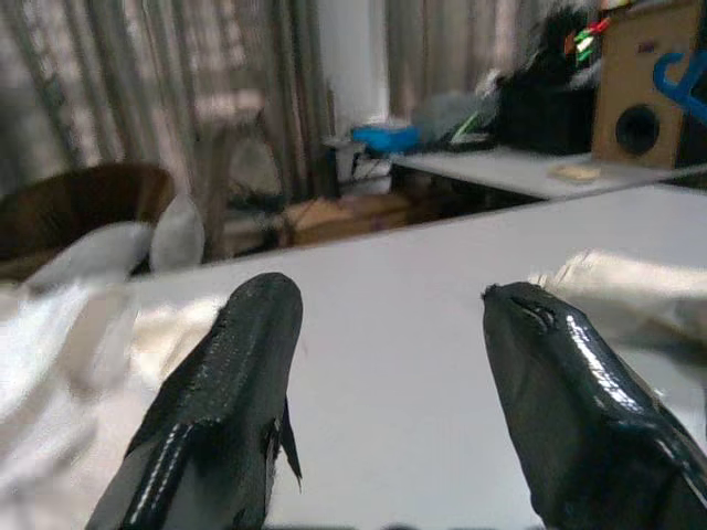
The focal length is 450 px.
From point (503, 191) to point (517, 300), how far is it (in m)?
0.899

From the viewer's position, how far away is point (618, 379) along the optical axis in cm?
6.4

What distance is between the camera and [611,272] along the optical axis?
42.3 centimetres

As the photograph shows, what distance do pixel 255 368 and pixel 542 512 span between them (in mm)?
53

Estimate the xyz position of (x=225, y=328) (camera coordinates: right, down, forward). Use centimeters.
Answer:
(-2.1, 1.0, 7.3)

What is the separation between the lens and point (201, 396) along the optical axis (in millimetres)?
61

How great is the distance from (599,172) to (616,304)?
28.17 inches

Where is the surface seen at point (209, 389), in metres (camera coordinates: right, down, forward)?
(-0.020, 0.017, 0.062)

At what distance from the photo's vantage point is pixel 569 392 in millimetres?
65

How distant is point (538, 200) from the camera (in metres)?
0.860

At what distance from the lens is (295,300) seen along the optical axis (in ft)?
0.318

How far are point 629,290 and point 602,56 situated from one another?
89.0cm

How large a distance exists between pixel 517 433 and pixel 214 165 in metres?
1.253

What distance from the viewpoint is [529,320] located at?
0.252ft

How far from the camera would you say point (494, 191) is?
948 mm

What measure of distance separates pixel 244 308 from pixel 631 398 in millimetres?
61

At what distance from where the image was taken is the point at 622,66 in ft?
3.168

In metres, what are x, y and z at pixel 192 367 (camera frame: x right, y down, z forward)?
(-0.024, 0.015, 0.066)
